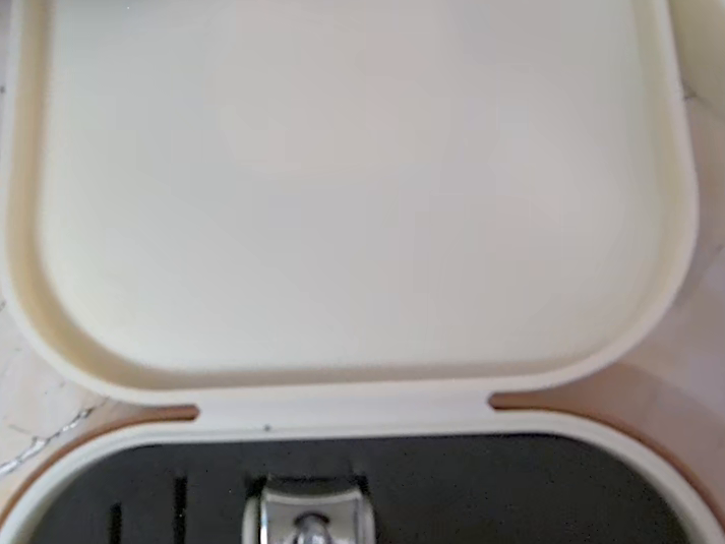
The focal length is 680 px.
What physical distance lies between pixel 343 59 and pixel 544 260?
4.7 centimetres

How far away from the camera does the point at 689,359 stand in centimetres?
11.8

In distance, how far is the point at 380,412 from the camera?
0.100 meters

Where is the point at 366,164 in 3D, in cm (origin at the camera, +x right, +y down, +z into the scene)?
(0.0, -1.7, 11.7)

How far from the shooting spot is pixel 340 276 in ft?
0.371

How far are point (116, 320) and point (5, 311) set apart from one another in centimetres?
2.4

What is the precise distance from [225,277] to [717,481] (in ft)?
0.281

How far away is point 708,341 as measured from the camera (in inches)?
4.66

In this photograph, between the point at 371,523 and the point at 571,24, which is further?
the point at 571,24

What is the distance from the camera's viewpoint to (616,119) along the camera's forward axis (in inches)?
4.83

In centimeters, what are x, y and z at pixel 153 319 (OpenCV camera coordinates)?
(-3.5, 0.8, 11.1)

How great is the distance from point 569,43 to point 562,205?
2.7 cm

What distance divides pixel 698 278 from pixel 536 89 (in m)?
0.040

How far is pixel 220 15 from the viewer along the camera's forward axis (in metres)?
0.121

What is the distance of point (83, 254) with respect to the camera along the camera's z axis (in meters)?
0.113

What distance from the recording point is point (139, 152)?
4.56 inches

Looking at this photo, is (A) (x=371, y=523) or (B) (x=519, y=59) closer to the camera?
(A) (x=371, y=523)

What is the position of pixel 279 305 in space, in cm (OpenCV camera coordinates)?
(-1.4, 0.5, 11.2)

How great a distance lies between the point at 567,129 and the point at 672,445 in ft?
0.170

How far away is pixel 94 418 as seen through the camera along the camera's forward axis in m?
0.114
